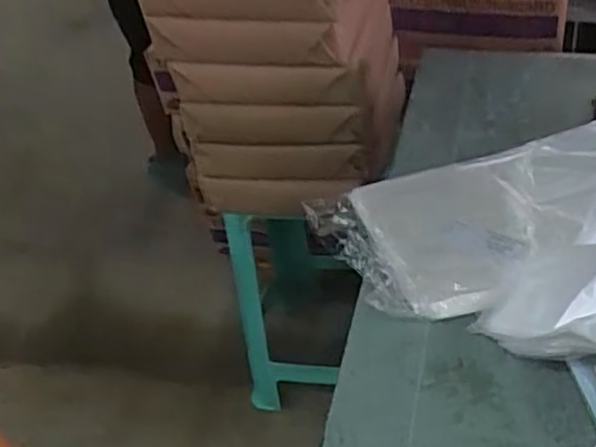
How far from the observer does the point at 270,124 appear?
115.7 centimetres

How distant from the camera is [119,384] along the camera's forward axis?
1886mm

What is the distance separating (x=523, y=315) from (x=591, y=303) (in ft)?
0.271

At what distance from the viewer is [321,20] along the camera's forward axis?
3.631 feet

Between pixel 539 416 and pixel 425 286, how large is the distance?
6.22 inches

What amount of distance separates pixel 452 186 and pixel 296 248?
44.81 inches

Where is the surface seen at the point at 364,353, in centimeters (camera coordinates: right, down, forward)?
(5.5, 10.7, 55.1)

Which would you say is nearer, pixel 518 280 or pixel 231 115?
pixel 518 280

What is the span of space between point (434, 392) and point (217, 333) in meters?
1.508

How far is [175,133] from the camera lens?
231.2 centimetres

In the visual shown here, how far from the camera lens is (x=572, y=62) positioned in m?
0.982

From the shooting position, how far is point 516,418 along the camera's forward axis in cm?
47.6

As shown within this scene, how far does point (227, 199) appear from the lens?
1.264 metres

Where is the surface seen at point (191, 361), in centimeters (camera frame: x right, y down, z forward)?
(-29.6, 41.1, 205.1)

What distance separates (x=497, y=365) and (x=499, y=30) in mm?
1181

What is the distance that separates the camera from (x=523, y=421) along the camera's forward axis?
47.2 centimetres

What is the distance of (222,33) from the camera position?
1.164 m

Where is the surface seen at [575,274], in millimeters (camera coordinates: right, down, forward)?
(209, 37, 480)

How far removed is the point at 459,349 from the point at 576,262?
4.82 inches
